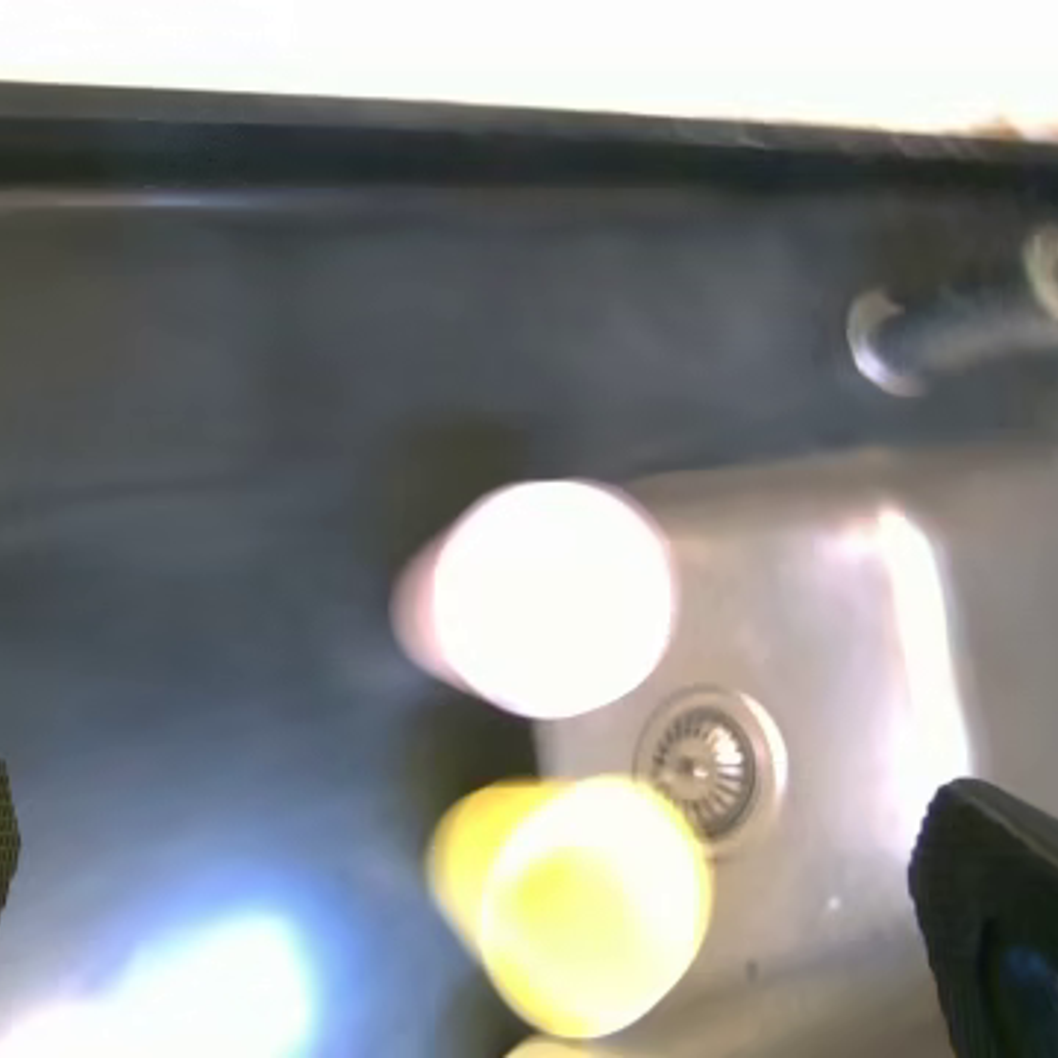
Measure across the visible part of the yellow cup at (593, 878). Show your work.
Real size ≈ 8.2 cm
Edges: (480, 959), (681, 816)
Apparent size = √((681 - 480)² + (959 - 816)²) = 247 px
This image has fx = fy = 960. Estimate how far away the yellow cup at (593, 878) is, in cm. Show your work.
Depth = focal length · real size / apparent size = 960 · 8.2 / 247 = 31.9 cm
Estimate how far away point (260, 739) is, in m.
0.360
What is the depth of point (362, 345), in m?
0.394
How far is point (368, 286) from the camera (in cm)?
39.7
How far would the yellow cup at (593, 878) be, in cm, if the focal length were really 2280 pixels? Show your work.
Depth = focal length · real size / apparent size = 2280 · 8.2 / 247 = 75.7 cm
